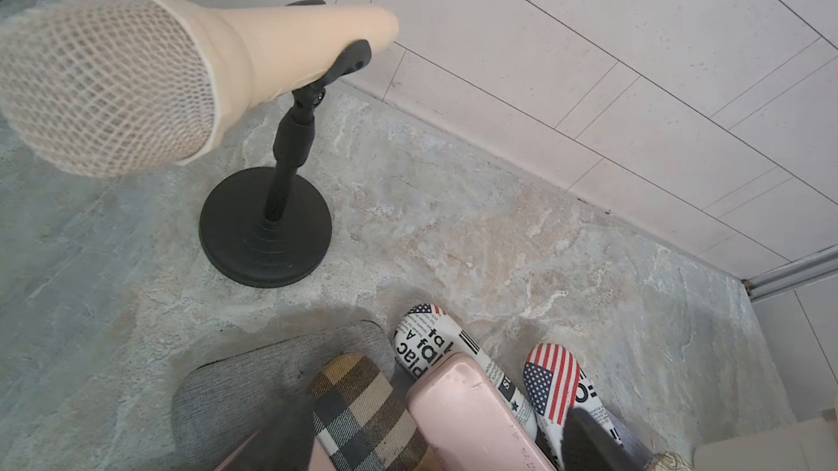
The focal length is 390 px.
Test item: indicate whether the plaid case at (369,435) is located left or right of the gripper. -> Left
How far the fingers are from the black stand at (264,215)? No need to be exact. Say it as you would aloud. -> Thirty centimetres
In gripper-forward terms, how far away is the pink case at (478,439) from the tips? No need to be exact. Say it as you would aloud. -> Thirteen centimetres
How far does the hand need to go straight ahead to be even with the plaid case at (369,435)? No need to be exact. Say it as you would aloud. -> Eleven centimetres
